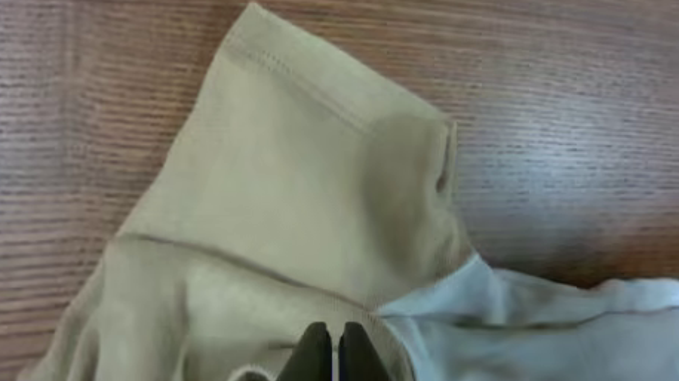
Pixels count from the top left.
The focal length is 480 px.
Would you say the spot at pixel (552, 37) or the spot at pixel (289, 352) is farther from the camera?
spot at pixel (552, 37)
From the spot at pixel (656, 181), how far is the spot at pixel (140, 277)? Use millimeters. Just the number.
194
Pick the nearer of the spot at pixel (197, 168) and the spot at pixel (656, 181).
spot at pixel (197, 168)
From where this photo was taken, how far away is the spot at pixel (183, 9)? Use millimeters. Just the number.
132
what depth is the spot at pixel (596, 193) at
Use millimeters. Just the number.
183
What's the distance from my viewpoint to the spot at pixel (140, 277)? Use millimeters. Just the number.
128
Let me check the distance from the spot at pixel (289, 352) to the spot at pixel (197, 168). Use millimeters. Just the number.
59
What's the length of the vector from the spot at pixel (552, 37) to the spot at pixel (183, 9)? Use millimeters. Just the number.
128
